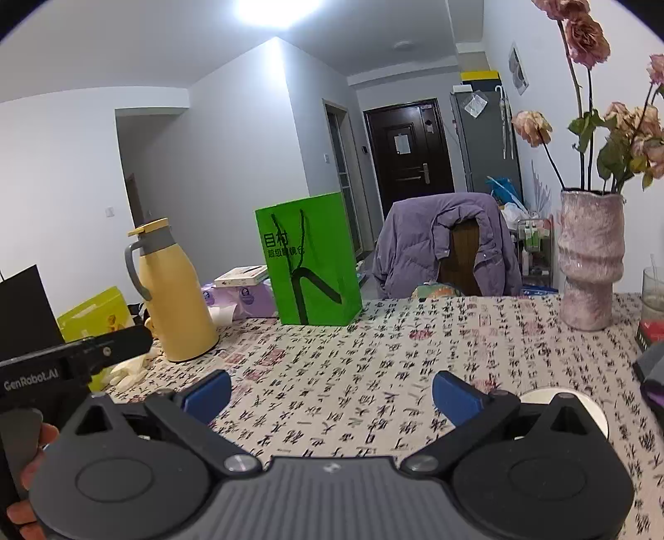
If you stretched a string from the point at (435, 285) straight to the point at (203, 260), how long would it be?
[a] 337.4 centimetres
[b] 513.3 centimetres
a
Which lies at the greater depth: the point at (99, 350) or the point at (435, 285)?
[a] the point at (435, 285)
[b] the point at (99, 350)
a
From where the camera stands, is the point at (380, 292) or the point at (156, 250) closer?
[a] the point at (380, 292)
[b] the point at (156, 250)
b
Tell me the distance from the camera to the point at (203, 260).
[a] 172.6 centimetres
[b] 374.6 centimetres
b
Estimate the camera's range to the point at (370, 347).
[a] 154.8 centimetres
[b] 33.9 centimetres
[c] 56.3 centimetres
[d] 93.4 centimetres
c
